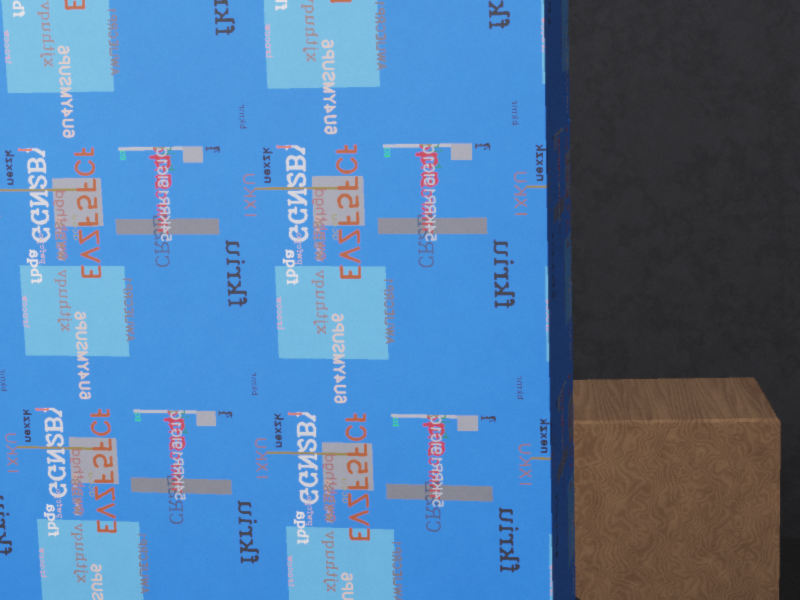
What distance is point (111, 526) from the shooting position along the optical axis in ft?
1.363

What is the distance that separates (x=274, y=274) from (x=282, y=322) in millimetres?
11

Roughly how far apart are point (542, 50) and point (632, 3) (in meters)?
3.111

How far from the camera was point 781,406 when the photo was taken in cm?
349.4

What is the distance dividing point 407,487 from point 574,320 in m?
3.175

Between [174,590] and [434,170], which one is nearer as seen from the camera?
[434,170]

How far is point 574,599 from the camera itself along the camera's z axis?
0.451 metres

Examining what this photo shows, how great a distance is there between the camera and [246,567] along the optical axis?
411 mm

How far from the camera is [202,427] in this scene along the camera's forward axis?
40.7cm

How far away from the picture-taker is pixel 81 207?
0.403 meters

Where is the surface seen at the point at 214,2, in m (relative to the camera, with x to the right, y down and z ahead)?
(-0.040, -0.064, 0.388)

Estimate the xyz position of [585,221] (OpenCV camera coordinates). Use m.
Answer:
(0.362, -0.153, 3.515)

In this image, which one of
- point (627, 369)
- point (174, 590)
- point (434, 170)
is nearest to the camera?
point (434, 170)

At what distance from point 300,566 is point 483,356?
65 millimetres

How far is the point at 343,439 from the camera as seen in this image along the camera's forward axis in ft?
1.316

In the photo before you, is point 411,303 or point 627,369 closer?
point 411,303

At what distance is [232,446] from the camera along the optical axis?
406 millimetres

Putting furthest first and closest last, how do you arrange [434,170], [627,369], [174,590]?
[627,369] → [174,590] → [434,170]

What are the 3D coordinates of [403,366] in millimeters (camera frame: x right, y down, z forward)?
(1, 15, 395)

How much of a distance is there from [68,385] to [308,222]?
0.069 meters

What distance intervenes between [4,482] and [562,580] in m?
0.132

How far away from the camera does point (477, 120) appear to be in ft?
1.255
